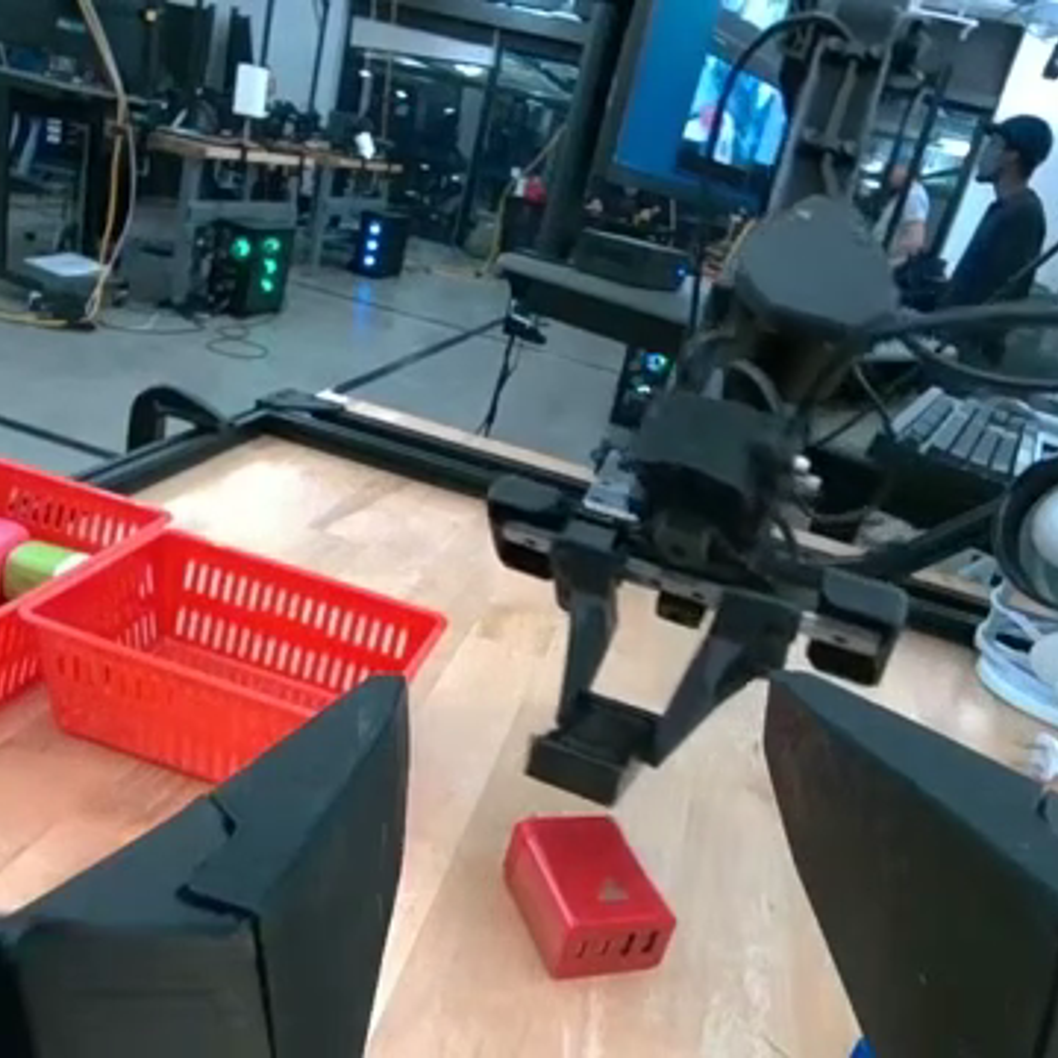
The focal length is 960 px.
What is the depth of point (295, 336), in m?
4.279
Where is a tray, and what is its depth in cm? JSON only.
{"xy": [254, 636], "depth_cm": 47.0}
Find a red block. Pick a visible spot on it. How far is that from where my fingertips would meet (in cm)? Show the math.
Where the fingertips would meet: pixel (583, 705), depth ≈ 11.0 cm
Red block: pixel (583, 889), depth ≈ 34.5 cm
Forward = object depth − fingertip depth = 34.5 − 11.0 = 23.5 cm
Right of the fingertips ≈ 2.2 cm
Down from the fingertips ≈ 10.8 cm
Total distance = √(forward² + right² + down²) = √(23.5² + 2.2² + 10.8²) = 26.0 cm
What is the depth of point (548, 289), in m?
1.223
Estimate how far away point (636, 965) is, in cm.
34.9
